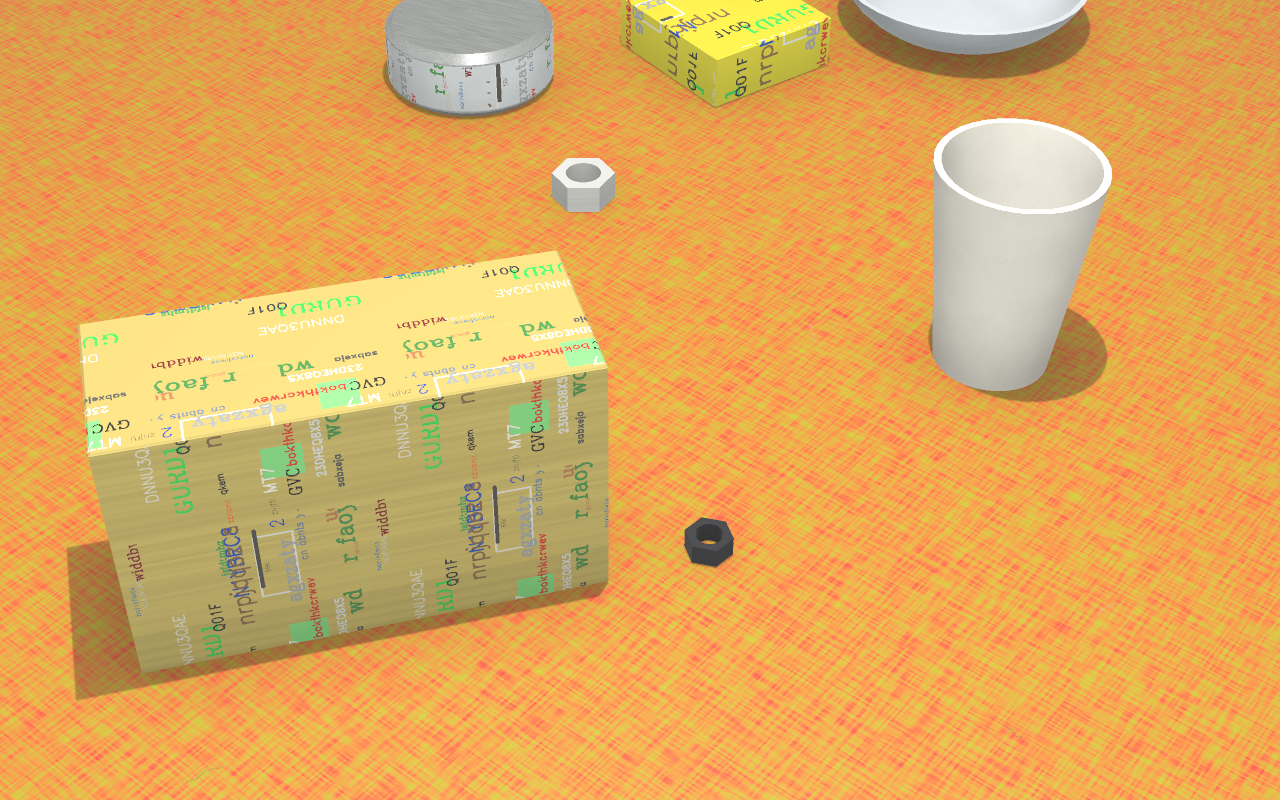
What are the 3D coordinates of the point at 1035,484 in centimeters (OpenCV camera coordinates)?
(15.3, 3.3, 70.1)

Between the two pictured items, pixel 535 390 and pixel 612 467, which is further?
pixel 612 467

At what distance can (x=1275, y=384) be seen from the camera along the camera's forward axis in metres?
0.750

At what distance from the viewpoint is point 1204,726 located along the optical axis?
609 millimetres

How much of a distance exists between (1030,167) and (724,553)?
0.689 feet

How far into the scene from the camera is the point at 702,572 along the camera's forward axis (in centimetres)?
66.3

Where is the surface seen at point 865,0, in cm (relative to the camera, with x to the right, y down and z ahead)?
(12.2, -21.6, 97.6)

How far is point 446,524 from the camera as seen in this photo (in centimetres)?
61.7

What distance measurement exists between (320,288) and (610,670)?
16.6cm

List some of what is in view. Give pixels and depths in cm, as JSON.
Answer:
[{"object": "can", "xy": [469, 54], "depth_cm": 88.3}, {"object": "cup", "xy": [1008, 250], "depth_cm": 69.0}]

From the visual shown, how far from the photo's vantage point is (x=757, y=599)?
25.69 inches

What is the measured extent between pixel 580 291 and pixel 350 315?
0.644ft

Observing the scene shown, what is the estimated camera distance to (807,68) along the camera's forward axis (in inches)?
37.02

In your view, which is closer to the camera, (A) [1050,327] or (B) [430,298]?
(B) [430,298]

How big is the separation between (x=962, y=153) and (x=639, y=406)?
165 millimetres

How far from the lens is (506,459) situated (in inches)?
23.87

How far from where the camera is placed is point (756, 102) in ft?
3.015

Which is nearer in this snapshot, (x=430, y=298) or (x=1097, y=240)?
(x=430, y=298)
